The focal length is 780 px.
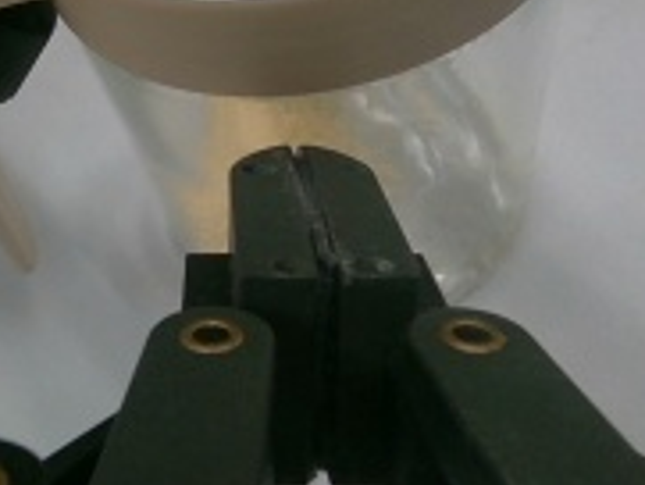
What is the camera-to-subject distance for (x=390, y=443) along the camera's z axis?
8.1 centimetres

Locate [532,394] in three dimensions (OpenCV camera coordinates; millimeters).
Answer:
(17, 12, 66)

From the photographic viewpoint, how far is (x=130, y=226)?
0.180m

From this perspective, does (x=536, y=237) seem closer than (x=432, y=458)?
No

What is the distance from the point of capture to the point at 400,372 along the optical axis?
0.244ft

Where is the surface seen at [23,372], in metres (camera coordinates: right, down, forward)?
(-0.065, 0.028, 0.164)

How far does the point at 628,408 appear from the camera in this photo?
14.7 cm

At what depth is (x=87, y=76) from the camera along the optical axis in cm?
20.7

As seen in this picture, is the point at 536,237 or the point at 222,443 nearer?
the point at 222,443

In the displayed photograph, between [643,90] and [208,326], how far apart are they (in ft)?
0.470

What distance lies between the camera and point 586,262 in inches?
6.38

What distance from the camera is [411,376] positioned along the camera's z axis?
0.235ft

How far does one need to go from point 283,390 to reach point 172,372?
0.016 meters

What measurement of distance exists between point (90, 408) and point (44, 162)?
0.070 metres

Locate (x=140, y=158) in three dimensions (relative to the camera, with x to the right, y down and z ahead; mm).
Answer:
(-44, -20, 183)

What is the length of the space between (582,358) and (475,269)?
0.026 metres

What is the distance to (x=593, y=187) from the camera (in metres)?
0.171

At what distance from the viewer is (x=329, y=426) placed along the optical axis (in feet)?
0.268
